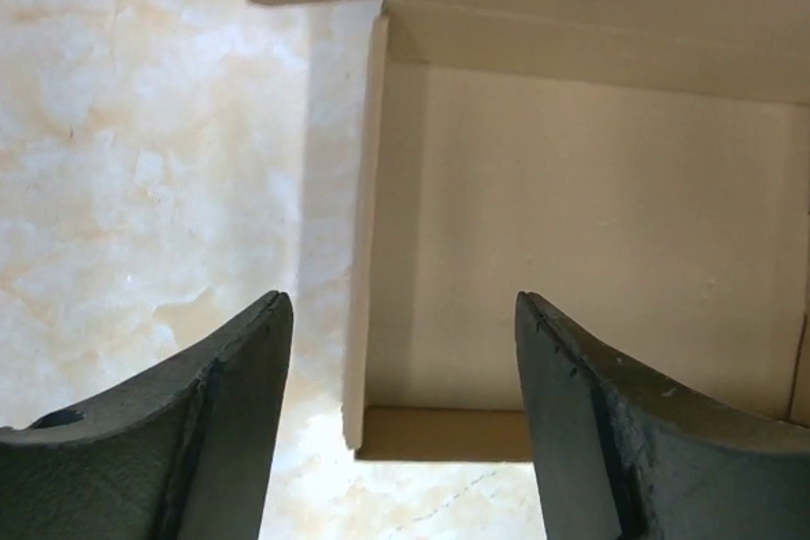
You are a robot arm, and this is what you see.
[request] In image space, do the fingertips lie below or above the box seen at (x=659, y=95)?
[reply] Below.
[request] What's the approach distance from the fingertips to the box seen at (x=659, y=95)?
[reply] Around 18.2 centimetres.
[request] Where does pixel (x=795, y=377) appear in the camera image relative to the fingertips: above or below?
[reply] Below.
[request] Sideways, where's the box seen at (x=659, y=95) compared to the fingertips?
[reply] Right: 14.0 centimetres.
